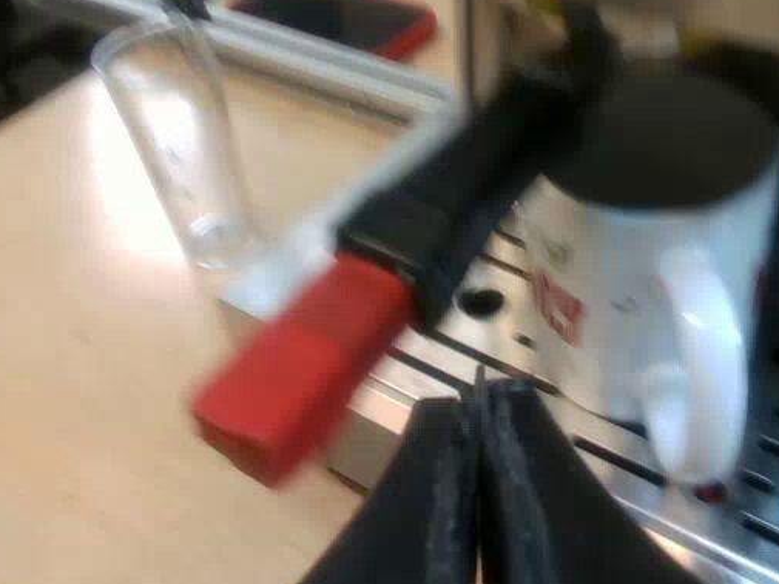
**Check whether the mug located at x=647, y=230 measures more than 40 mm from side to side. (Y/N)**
Y

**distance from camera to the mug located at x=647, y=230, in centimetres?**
26.8 cm

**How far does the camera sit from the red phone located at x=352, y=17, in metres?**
0.652 m

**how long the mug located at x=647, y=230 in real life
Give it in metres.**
0.117 m

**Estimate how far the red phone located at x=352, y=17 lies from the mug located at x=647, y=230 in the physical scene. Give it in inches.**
17.2 in

